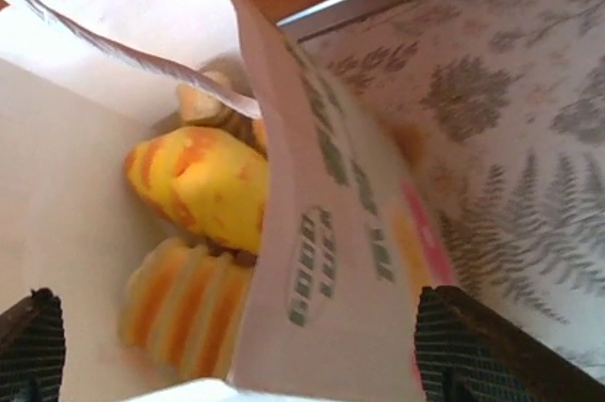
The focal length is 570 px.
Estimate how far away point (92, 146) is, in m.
0.321
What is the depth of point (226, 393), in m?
0.127
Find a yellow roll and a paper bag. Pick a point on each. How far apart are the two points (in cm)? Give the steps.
Yellow roll: at (206, 188), depth ≈ 27.8 cm
Paper bag: at (40, 168), depth ≈ 29.4 cm
Offset in the image plane ≈ 8.7 cm
Depth offset = 29.4 − 27.8 = 1.6 cm
Distance = √(offset in the image plane² + depth offset²) = √(8.7² + 1.6²) = 8.8 cm
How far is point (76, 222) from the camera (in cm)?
29.9
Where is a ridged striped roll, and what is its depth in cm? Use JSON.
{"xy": [185, 305], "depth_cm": 27.7}
